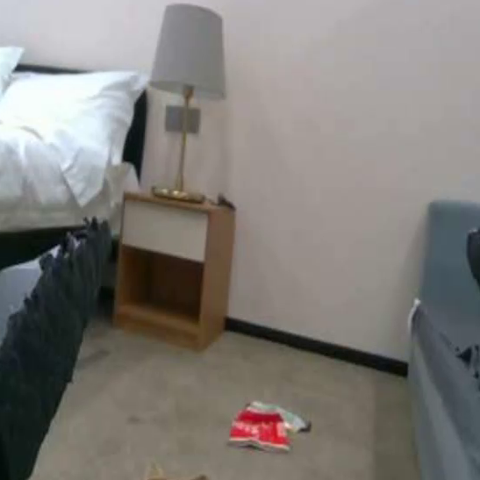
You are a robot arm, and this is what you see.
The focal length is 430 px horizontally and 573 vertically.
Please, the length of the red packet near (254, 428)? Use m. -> I'd say 0.159 meters.
